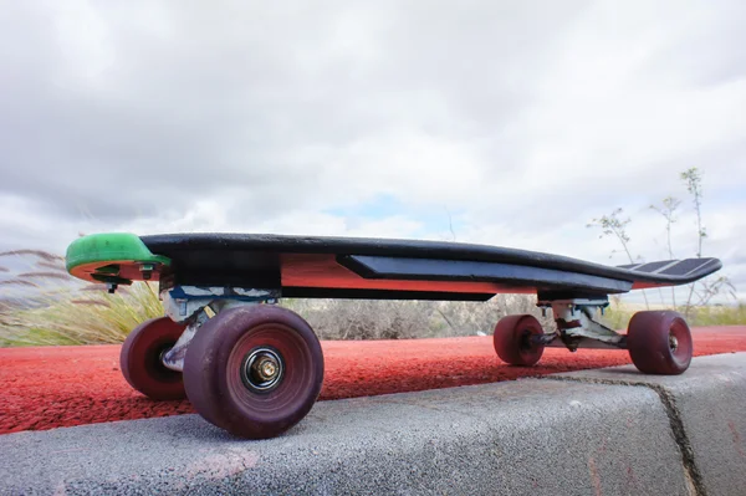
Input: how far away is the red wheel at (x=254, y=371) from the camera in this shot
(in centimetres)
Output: The red wheel at (x=254, y=371) sits about 31.6 cm away.
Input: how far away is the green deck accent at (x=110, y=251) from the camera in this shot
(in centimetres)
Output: The green deck accent at (x=110, y=251) sits about 32.8 cm away.
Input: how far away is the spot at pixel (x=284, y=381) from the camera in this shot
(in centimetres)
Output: The spot at pixel (x=284, y=381) sits about 32.1 cm away.
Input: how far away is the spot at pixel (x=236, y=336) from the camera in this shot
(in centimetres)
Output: The spot at pixel (x=236, y=336) sits about 30.1 cm away.
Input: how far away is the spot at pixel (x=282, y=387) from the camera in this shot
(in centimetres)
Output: The spot at pixel (x=282, y=387) sits about 32.0 cm away.
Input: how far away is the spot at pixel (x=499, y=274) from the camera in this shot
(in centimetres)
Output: The spot at pixel (x=499, y=274) sits about 42.6 cm away.
